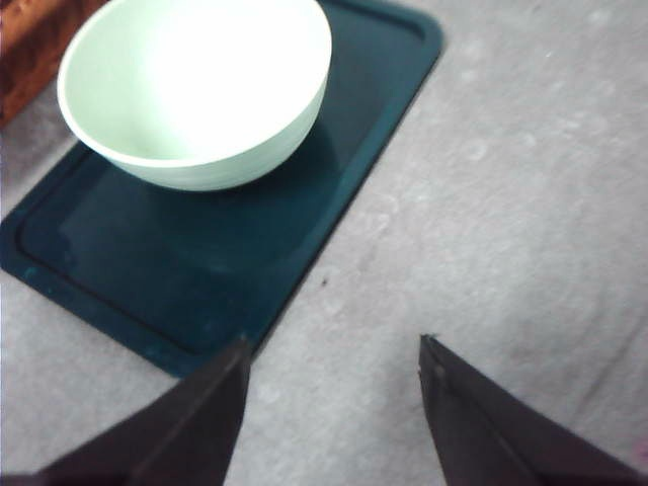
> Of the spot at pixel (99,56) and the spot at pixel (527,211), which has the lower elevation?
the spot at pixel (527,211)
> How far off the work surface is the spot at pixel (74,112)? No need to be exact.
roughly 6cm
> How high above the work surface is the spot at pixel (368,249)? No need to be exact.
roughly 0cm
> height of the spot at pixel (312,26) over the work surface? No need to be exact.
roughly 6cm
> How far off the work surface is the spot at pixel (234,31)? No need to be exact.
roughly 4cm
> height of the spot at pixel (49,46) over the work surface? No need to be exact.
roughly 3cm
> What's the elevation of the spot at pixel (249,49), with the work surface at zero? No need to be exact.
roughly 3cm
